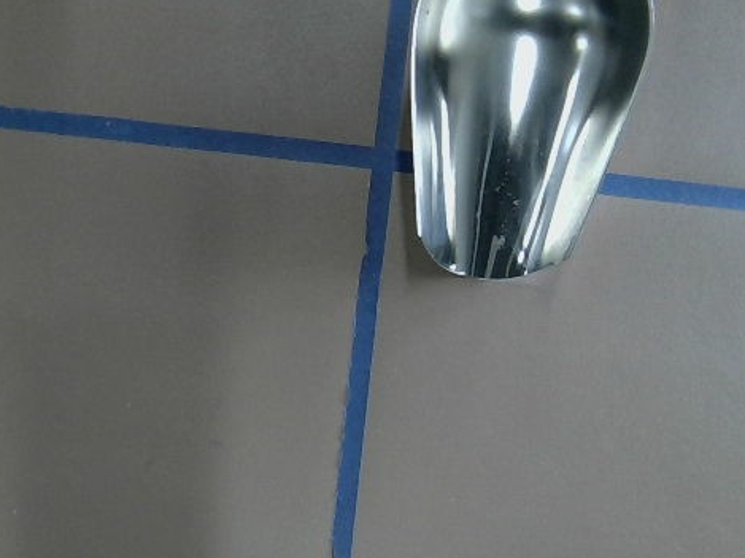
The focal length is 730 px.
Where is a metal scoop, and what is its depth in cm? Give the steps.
Pixel: (526, 67)
Edges: (413, 129), (620, 129)
Span in pixels = 620 − 413 = 207 px
True span ≈ 8.6 cm
Depth = focal length × true span / span in pixels = 730 × 8.6 / 207 = 30.3 cm
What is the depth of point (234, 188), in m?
0.336
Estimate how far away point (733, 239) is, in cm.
34.5
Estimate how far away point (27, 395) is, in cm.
33.7
